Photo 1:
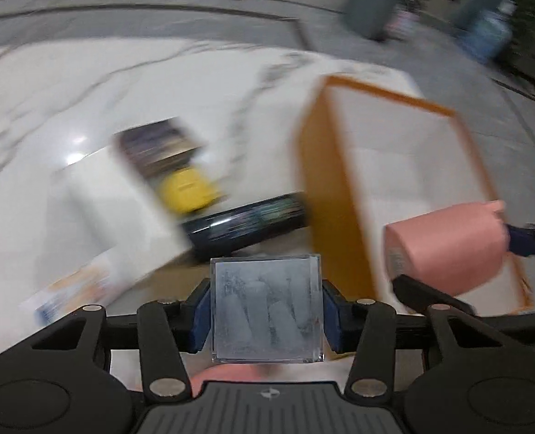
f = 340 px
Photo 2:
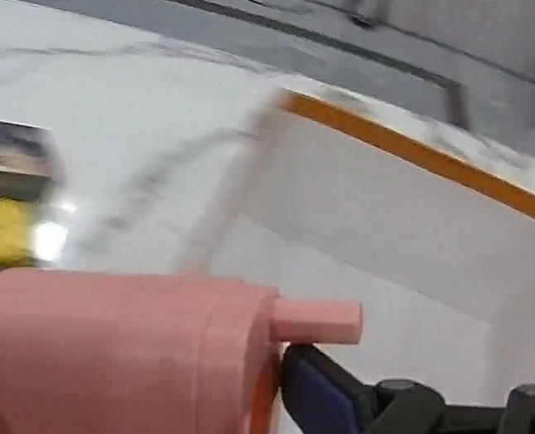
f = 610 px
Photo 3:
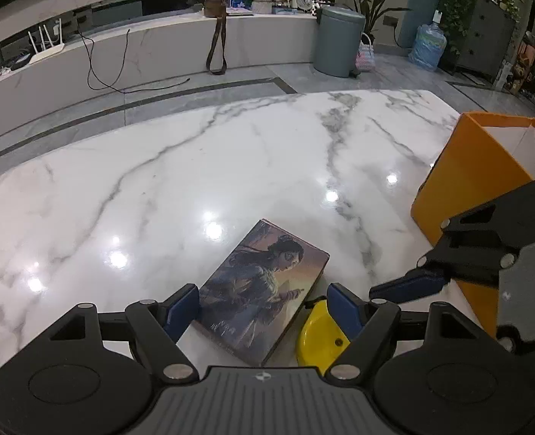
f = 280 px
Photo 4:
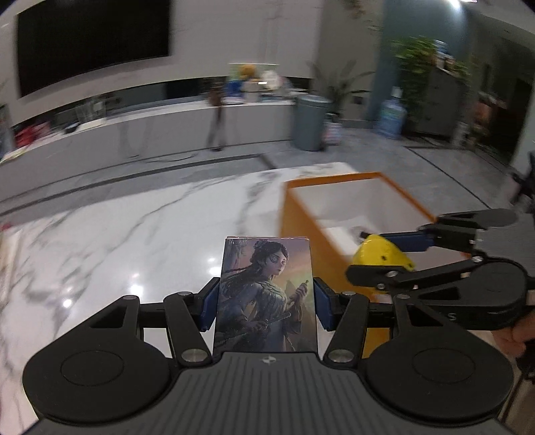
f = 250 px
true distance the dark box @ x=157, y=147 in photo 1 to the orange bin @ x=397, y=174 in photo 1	34.1 centimetres
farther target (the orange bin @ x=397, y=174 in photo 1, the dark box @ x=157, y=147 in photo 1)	the orange bin
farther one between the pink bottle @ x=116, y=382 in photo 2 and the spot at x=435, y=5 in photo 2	the spot at x=435, y=5 in photo 2
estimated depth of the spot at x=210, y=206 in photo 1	36.8 centimetres
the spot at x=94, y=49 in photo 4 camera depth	101.9 centimetres
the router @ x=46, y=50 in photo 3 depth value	93.9 centimetres
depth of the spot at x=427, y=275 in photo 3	13.8 centimetres
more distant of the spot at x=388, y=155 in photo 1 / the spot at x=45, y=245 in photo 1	the spot at x=388, y=155 in photo 1
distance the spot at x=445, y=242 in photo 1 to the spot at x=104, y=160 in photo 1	32.5 centimetres
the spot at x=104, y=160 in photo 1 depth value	33.3 centimetres
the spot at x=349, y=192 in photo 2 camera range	39.5 centimetres
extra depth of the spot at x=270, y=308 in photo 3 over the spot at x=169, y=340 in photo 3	8.9 centimetres
